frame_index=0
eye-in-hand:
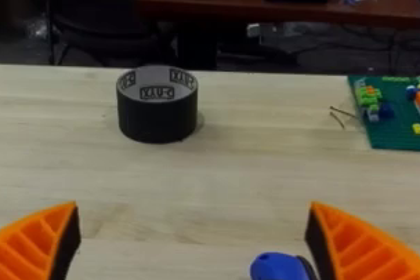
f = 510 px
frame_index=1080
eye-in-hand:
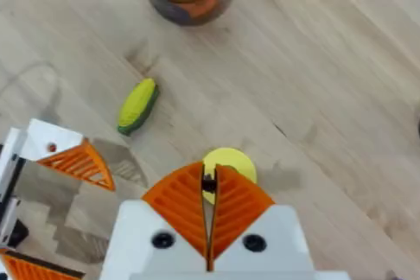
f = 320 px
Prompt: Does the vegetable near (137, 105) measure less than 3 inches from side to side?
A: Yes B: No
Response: A

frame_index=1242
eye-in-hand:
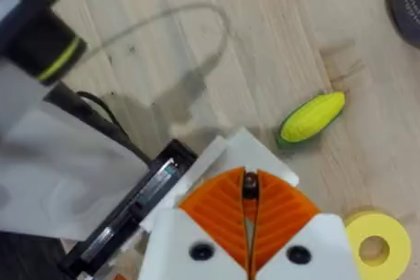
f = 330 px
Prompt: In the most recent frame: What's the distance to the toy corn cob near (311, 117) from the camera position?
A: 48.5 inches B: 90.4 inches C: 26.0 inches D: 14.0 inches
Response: D

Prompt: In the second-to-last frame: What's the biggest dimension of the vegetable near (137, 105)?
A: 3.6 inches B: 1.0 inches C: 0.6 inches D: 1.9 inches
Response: A

